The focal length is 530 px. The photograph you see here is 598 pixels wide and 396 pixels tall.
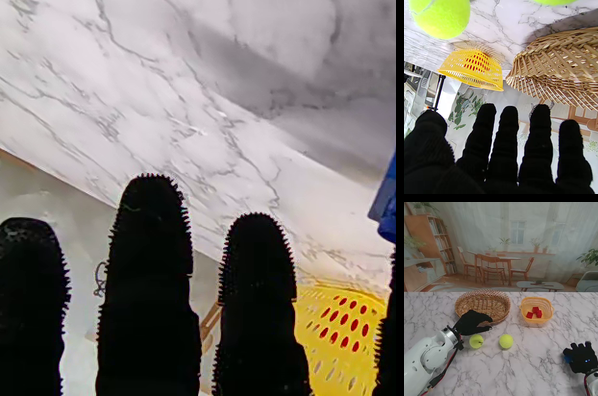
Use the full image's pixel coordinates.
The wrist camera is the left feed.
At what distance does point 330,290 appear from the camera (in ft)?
1.121

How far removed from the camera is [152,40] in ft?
0.463

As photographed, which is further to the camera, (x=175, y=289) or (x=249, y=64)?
(x=249, y=64)

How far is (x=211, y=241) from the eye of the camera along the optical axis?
458 mm

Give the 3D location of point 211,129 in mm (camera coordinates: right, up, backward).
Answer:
(5, 24, -182)

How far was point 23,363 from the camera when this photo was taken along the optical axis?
100 mm

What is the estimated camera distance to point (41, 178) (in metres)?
0.772

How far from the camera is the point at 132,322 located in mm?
99

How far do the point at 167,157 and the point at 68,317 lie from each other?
54.8 centimetres

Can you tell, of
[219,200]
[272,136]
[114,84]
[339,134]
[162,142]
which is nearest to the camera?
[339,134]

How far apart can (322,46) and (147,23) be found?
5.0 centimetres

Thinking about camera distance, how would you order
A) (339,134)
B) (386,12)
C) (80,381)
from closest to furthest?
1. (386,12)
2. (339,134)
3. (80,381)

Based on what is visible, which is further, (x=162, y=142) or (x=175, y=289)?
(x=162, y=142)

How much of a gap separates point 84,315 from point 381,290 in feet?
1.724

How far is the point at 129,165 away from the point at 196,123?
0.450 feet

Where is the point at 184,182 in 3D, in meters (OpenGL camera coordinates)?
(-0.007, 0.008, -0.284)

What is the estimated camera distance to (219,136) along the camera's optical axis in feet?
0.614

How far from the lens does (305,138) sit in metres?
0.149

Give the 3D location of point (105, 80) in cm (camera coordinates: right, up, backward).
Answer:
(-3.2, 4.2, -19.2)

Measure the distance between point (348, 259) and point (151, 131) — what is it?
12.3 centimetres

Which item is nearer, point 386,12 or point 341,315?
point 386,12

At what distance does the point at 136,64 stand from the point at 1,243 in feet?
0.251

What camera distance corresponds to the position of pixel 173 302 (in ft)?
0.333
